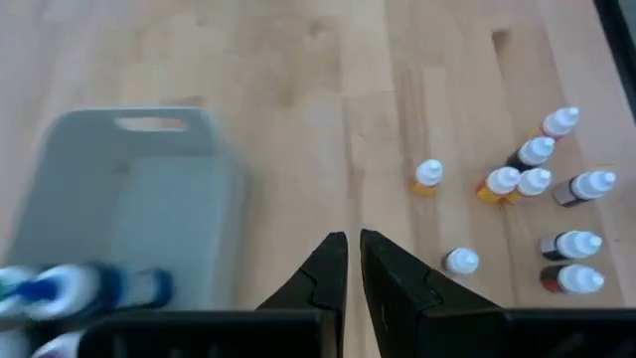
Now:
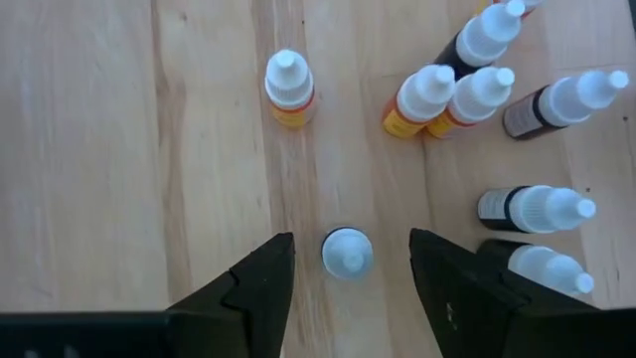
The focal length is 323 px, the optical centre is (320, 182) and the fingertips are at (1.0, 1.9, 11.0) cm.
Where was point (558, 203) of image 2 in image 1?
[581, 239]
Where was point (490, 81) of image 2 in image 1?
[537, 175]
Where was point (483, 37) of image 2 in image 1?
[533, 153]
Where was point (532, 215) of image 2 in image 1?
[569, 247]
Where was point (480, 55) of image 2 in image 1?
[533, 161]
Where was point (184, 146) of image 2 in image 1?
[363, 203]
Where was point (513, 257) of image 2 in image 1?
[560, 273]
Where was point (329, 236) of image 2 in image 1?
[448, 255]
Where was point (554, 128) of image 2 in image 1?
[584, 200]
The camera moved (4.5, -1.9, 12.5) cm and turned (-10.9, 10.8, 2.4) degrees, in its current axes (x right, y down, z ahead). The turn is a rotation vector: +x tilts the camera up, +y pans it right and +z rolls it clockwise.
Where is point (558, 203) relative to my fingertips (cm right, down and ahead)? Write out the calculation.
In image 1: (581, 239)
Lens distortion: small
With the camera's turn undone = (581, 239) rotated by (10.9, -10.8, -2.4) degrees = (491, 165)
Parallax in x = 491 - 558 = -67 px
Pixels from centre = 491 - 320 = 171 px
Depth = (focal length * move right - pixels from centre * move ahead) / parallax = (323 * 4.5 - 171 * 12.5) / (-67) = (1453.5 - 2137.5) / (-67) = -684 / (-67) = 10.2 cm
Right of the camera = (x - centre x) * depth / focal length = (558 - 320) * 10.2 / 323 = 7.5 cm
Down from the camera = (y - centre y) * depth / focal length = (203 - 182) * 10.2 / 323 = 0.7 cm
Offset = (right, down, depth) - fingertips = (7.5, 0.7, 10.2) - (1.0, 1.9, 11.0) = (6.5, -1.2, -0.8) cm
Between the fingers? no
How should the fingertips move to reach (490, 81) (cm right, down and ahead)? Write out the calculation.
In image 1: (537, 175)
Lens distortion: small
With the camera's turn undone = (537, 175) rotated by (10.9, -10.8, -2.4) degrees = (460, 109)
Parallax in x = 460 - 490 = -30 px
Pixels from centre = 460 - 320 = 140 px
Depth = (focal length * move right - pixels from centre * move ahead) / parallax = (323 * 4.5 - 140 * 12.5) / (-30) = (1453.5 - 1750) / (-30) = -296.5 / (-30) = 9.9 cm
Right of the camera = (x - centre x) * depth / focal length = (490 - 320) * 9.9 / 323 = 5.2 cm
Down from the camera = (y - centre y) * depth / focal length = (81 - 182) * 9.9 / 323 = -3.1 cm
Offset = (right, down, depth) - fingertips = (5.2, -3.1, 9.9) - (1.0, 1.9, 11.0) = (4.2, -5.0, -1.1) cm
Between the fingers? no
